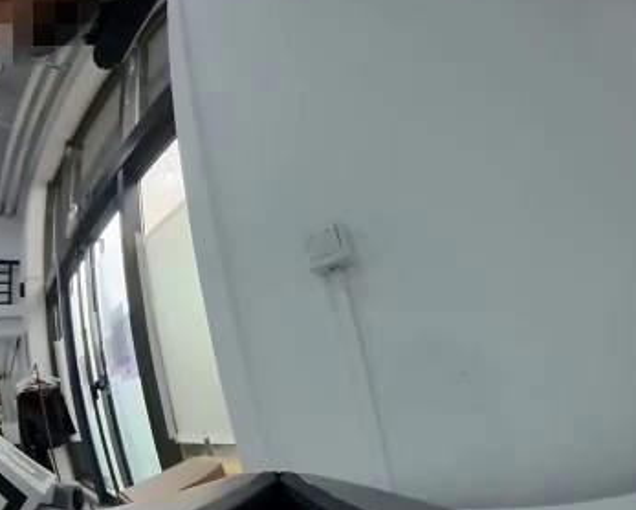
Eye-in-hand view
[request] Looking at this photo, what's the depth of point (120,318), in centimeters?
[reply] 153.4
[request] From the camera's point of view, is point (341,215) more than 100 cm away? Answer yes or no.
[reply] no
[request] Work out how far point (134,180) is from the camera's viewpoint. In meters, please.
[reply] 1.703
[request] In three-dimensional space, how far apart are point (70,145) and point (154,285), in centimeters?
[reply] 329.1
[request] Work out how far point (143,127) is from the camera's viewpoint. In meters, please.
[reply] 1.534
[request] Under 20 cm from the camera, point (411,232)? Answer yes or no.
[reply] no
